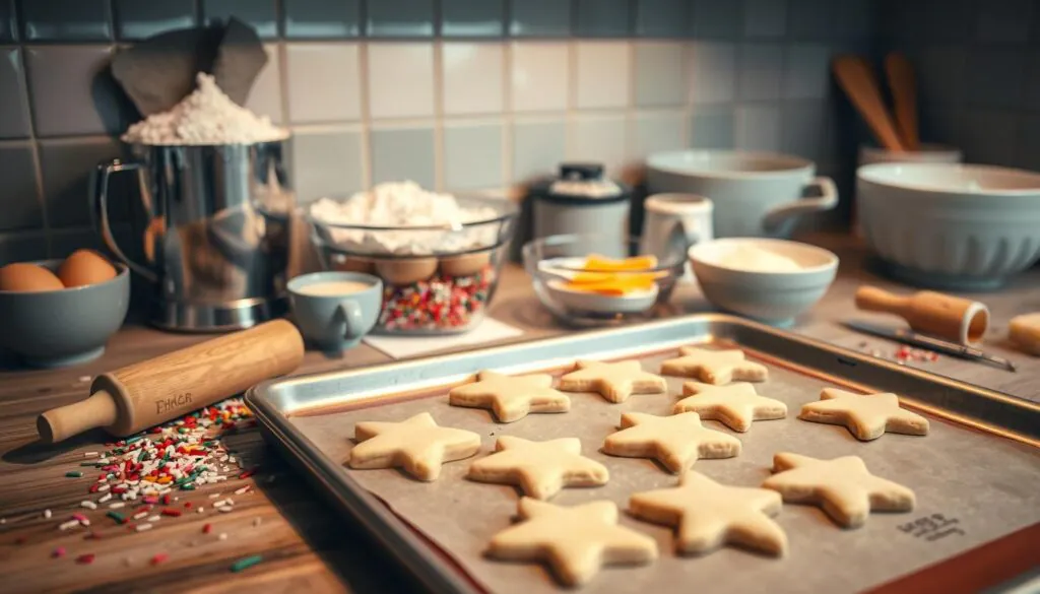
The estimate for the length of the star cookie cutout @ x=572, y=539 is 88 mm.
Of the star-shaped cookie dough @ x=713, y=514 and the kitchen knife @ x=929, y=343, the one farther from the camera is the kitchen knife.
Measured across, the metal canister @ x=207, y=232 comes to 139 mm.
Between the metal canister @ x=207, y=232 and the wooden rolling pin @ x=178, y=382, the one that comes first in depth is the wooden rolling pin.
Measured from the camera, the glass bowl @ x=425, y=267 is 1084 mm away.
